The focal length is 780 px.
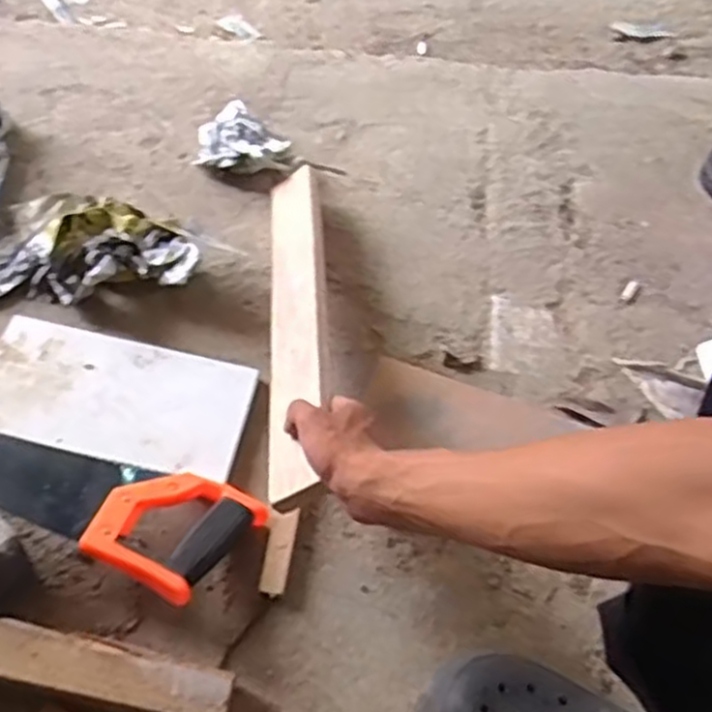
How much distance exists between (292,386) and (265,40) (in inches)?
27.41

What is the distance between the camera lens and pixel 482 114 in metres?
1.07

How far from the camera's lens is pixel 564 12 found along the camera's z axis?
1305 millimetres

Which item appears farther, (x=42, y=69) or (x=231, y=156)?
(x=42, y=69)

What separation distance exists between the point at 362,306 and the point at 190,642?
1.296 feet

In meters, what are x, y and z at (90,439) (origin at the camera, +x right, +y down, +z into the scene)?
(-0.255, 0.080, 0.720)

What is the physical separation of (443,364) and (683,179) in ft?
1.50

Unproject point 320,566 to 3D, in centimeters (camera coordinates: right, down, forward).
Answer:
(-3.4, 18.6, 69.7)

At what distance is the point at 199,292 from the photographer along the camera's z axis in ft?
2.83

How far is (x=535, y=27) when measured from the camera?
1.27m

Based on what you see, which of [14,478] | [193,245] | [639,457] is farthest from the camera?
[193,245]

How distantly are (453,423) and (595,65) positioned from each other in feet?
2.43

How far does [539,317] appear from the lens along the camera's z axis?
88.4 centimetres

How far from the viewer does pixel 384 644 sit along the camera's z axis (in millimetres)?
671

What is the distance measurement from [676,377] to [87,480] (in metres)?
0.59

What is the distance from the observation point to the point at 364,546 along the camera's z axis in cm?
71.5

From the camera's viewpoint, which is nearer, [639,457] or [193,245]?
[639,457]

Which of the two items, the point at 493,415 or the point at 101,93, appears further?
the point at 101,93

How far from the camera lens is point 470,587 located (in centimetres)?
70.8

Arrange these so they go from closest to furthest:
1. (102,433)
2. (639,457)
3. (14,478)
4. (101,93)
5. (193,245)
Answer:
1. (639,457)
2. (14,478)
3. (102,433)
4. (193,245)
5. (101,93)

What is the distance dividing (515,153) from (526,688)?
0.67 m

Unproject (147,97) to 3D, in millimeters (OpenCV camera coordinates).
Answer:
(-286, -354, 1024)

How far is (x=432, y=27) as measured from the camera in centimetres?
123.8
